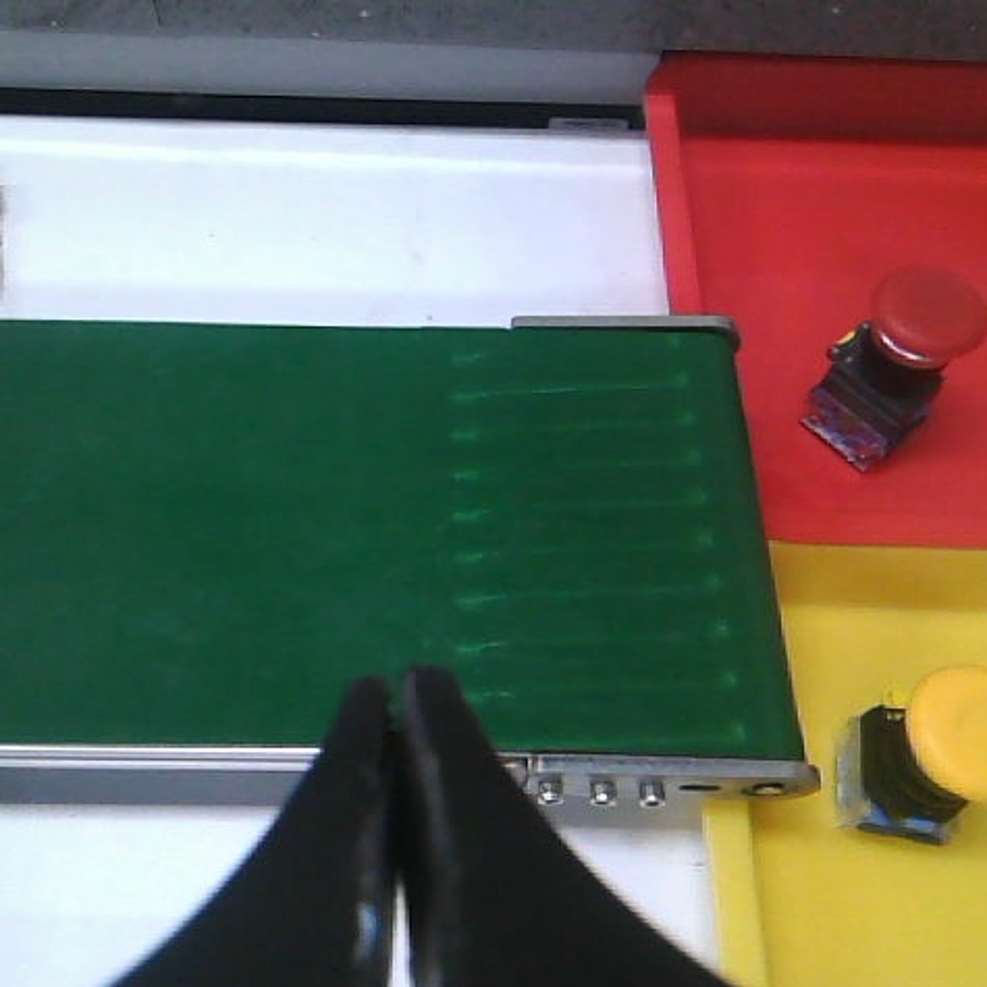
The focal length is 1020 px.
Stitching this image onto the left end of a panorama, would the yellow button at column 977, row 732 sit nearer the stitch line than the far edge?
yes
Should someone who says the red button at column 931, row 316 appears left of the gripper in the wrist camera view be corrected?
yes
